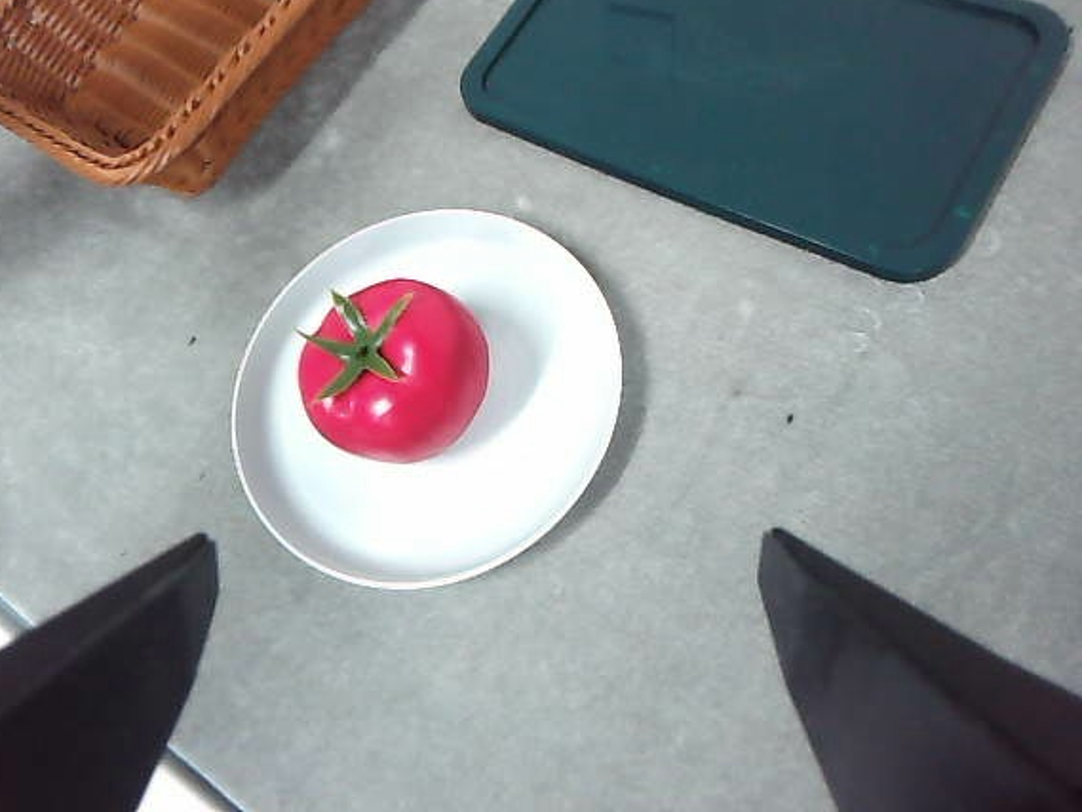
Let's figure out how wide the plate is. 7.3 inches
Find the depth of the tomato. 13.6 inches
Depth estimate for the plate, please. 14.9 inches
